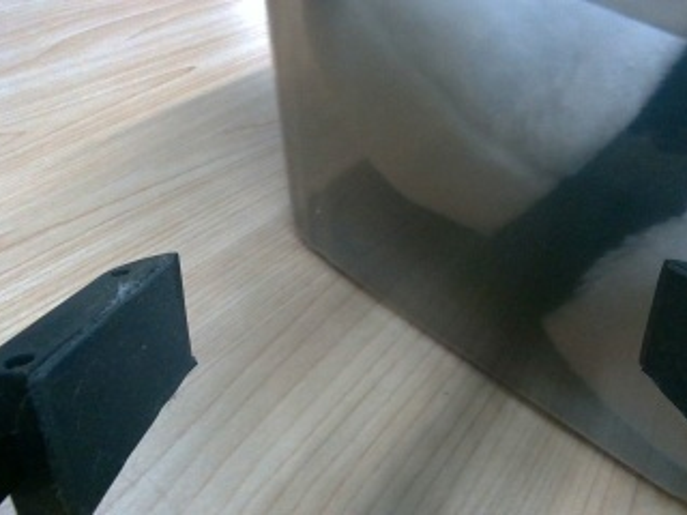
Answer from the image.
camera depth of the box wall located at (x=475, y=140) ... 98 mm
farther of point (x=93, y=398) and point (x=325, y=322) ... point (x=325, y=322)
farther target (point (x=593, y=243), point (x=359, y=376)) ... point (x=359, y=376)
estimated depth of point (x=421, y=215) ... 134 mm
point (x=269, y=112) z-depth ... 245 mm
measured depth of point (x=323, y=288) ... 177 mm
